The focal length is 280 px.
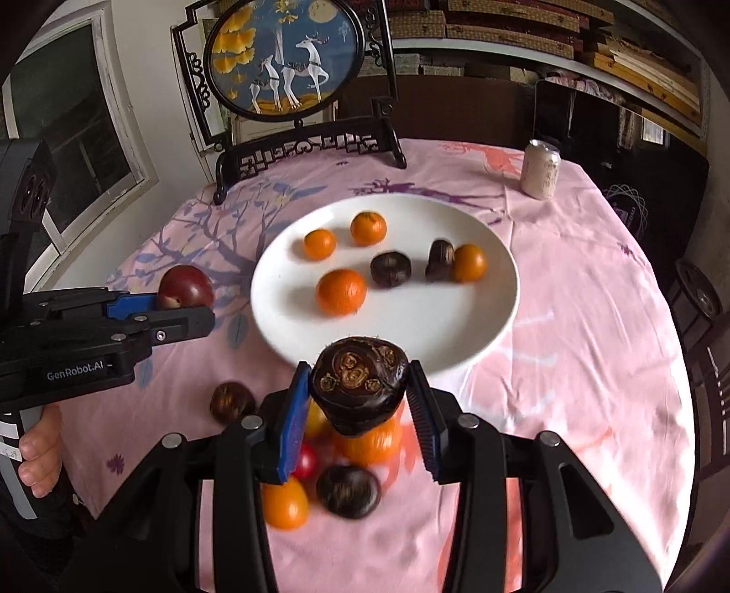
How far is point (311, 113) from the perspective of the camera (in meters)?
0.46

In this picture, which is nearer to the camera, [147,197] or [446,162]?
[446,162]

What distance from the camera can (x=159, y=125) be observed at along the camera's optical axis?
0.90 m

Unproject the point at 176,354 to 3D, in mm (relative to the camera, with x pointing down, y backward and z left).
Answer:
(61, -253, 199)

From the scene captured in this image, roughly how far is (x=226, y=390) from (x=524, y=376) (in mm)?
243

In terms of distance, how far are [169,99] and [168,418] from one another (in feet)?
4.92

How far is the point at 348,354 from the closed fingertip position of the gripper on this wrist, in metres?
0.02

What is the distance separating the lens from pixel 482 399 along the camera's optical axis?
0.19m

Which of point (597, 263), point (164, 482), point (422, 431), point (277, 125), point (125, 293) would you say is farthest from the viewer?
point (277, 125)

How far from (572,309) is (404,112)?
1.10 meters

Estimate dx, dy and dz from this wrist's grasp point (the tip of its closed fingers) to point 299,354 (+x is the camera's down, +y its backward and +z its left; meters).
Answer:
(0.008, -0.085, 0.050)

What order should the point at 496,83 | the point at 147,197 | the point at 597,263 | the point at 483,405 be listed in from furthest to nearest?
the point at 147,197
the point at 496,83
the point at 597,263
the point at 483,405

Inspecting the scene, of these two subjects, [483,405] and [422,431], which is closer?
[422,431]

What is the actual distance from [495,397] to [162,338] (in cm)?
22.2

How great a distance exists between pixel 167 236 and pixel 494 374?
57.0 cm

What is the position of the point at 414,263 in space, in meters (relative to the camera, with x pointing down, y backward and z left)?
(-0.036, -0.292, -0.056)

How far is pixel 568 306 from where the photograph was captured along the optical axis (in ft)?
0.75

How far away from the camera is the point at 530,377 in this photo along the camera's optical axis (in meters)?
0.19

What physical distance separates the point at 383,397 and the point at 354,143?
0.55 meters

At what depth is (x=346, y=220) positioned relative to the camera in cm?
33.8

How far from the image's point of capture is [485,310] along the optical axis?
230 mm

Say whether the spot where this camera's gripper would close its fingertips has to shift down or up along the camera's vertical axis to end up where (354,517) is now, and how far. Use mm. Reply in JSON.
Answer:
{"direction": "down", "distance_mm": 98}

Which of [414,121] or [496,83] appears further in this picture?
[414,121]

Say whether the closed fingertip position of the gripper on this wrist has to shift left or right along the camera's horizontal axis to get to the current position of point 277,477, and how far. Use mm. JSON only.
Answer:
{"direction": "left", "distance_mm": 23}

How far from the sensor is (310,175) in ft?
1.64

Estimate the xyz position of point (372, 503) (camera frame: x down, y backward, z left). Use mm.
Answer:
(127, -140, -7)

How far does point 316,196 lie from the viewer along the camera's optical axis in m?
0.42
